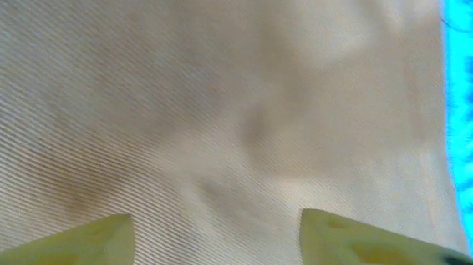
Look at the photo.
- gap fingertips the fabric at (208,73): 50 millimeters.
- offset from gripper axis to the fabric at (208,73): 2 millimeters left, then 34 millimeters up.
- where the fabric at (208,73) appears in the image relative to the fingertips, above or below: Above.
